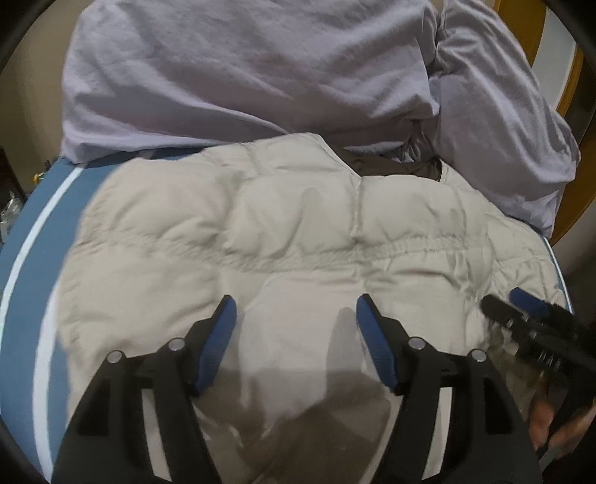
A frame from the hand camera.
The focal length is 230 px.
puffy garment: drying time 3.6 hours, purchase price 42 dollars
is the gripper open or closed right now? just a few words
it's open
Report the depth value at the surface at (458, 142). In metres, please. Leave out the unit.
0.262
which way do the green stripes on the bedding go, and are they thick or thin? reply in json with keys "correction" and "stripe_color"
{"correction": "the stripes on the bedding aren't green", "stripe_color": "white"}
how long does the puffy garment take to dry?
the puffy garment takes 3.6 hours to dry.
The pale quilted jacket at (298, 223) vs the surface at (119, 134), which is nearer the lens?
pale quilted jacket at (298, 223)
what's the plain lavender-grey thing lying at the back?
it looks like a pillow in a plain pillowcase.
